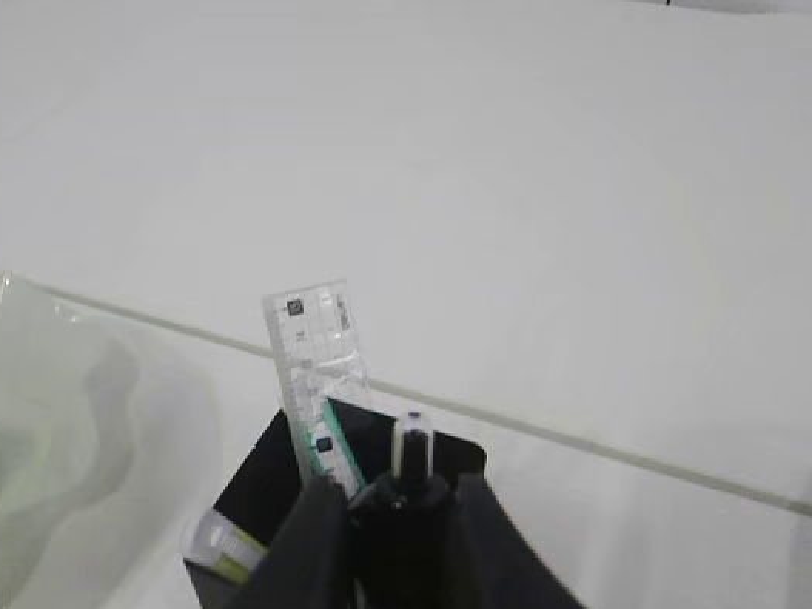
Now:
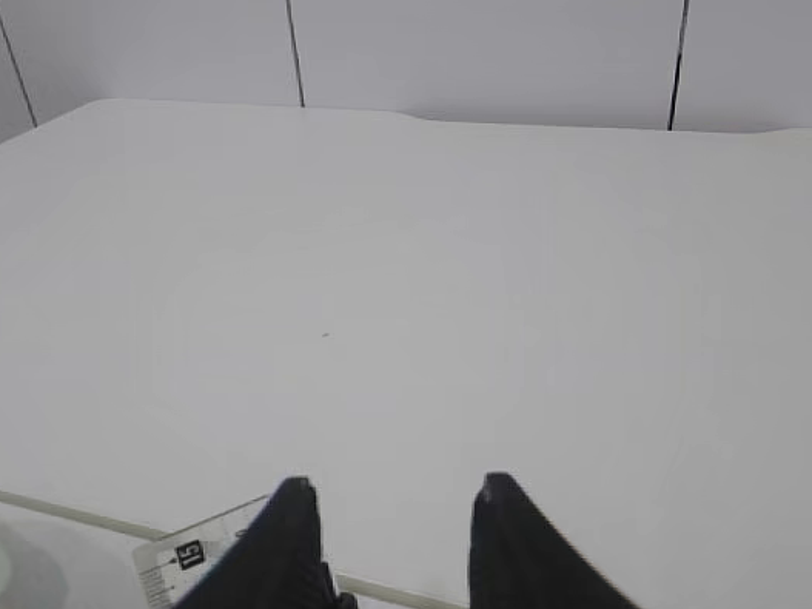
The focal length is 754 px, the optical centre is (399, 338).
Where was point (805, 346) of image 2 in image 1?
[738, 222]
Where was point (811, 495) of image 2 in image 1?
[711, 336]
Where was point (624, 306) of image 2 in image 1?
[596, 178]
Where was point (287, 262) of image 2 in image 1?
[305, 118]
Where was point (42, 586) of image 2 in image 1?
[120, 366]
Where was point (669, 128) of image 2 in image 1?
[668, 3]
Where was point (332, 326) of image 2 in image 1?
[344, 179]
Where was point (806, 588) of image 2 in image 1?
[691, 399]
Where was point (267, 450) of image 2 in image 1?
[290, 278]
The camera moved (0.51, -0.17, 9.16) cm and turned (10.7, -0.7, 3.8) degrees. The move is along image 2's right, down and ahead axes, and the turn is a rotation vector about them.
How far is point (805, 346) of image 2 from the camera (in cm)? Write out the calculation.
Match in image 1: (738, 222)
Lens distortion: small
Corrected for the turn = (738, 222) rotated by (-10.7, 0.7, -3.8) degrees = (741, 341)
Parallax in x = 741 - 805 = -64 px
Pixels from centre = 741 - 399 = 342 px
Depth = (focal length * move right - pixels from centre * move ahead) / parallax = (754 * 0.51 - 342 * 9.16) / (-64) = (384.54 - 3132.72) / (-64) = -2748.18 / (-64) = 42.9 cm
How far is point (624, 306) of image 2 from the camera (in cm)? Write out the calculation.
Match in image 1: (596, 178)
Lens distortion: small
Corrected for the turn = (596, 178) rotated by (-10.7, 0.7, -3.8) degrees = (595, 308)
Parallax in x = 595 - 624 = -29 px
Pixels from centre = 595 - 399 = 196 px
Depth = (focal length * move right - pixels from centre * move ahead) / parallax = (754 * 0.51 - 196 * 9.16) / (-29) = (384.54 - 1795.36) / (-29) = -1410.82 / (-29) = 48.6 cm
